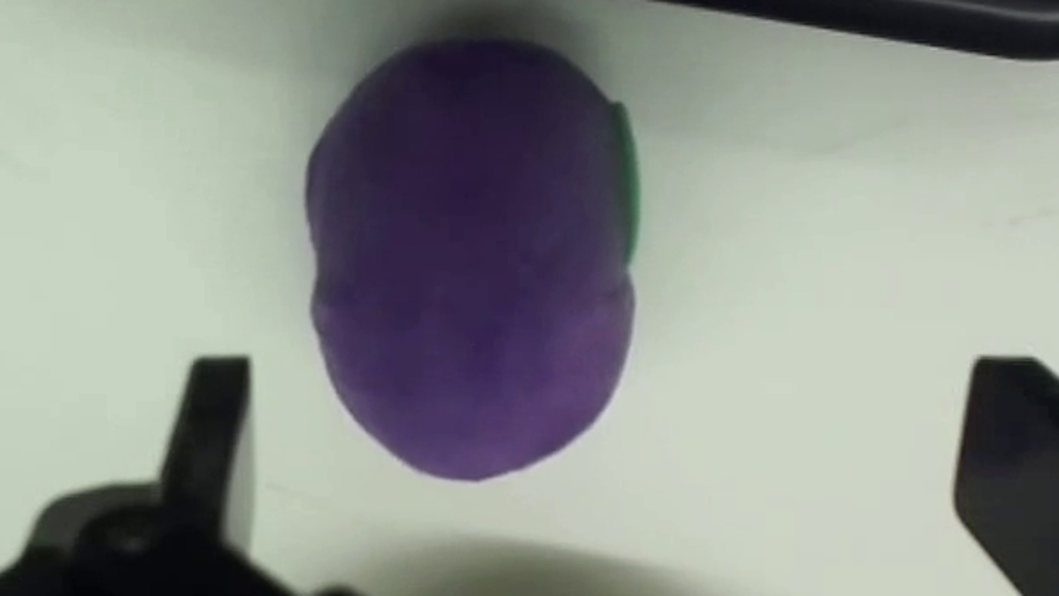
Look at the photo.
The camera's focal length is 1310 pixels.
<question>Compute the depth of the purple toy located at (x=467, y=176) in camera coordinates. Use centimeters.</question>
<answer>Depth: 22.2 centimeters.</answer>
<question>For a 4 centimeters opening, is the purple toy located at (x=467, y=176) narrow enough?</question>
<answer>no</answer>
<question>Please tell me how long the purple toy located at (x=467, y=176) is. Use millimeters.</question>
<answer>Roughly 79 millimeters.</answer>
